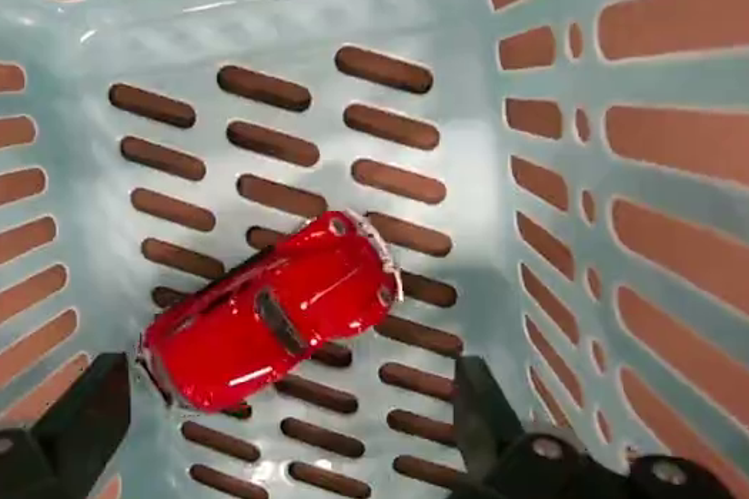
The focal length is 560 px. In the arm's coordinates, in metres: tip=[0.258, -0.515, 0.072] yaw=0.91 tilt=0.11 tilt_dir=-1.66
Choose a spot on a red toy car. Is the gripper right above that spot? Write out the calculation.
Red toy car: pixel (327, 283)
Spot straight below the gripper: (316, 299)
Offset right in the picture ≈ 0.004 m
Offset up in the picture ≈ 0.005 m
Picture right, in the arm's axes = (cos(yaw), sin(yaw)) = (cos(0.91), sin(0.91)) = (0.614, 0.790)
Picture up, in the arm's axes = (-sin(yaw), cos(yaw)) = (-0.790, 0.614)
Move = offset right × picture right + offset up × picture up = 0.004 × (0.614, 0.790) + 0.005 × (-0.790, 0.614) = (-0.001, 0.006) m
Target = tip + move = (0.258, -0.515) + (-0.001, 0.006) = (0.257, -0.509) m
Distance to move = √((-0.001)² + 0.006²) = 0.006 m
Lined up (within 0.02 m)? 0.006 < 0.02, so yes
